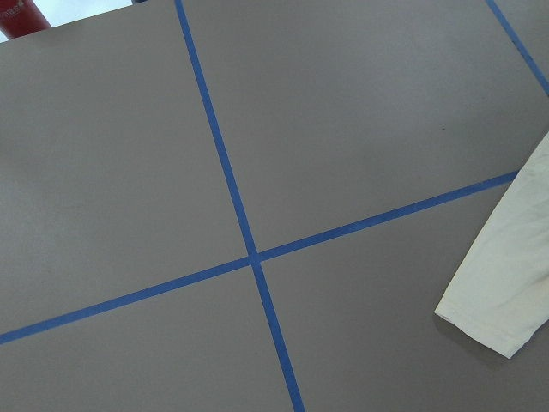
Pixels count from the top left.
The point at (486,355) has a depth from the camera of 39 cm.
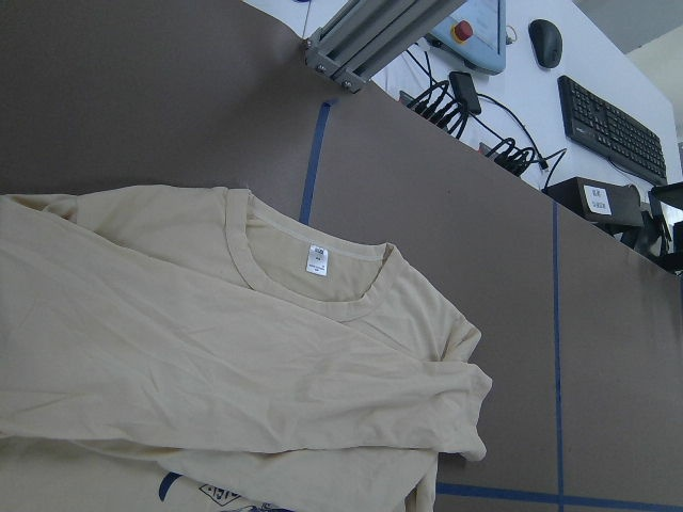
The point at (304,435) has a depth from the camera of 40 cm.
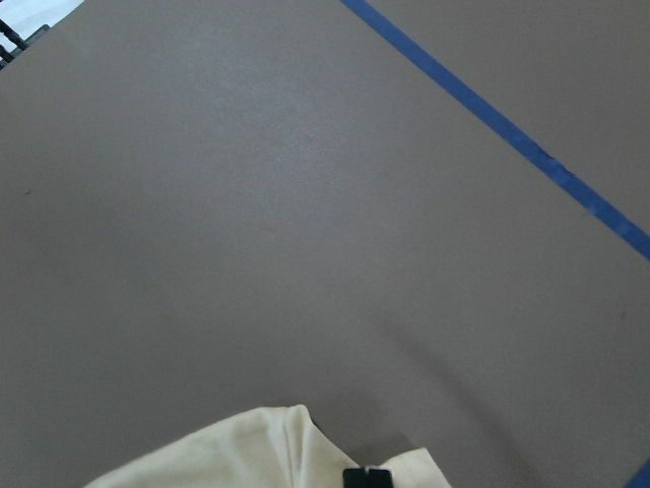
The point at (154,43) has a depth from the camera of 29 cm.
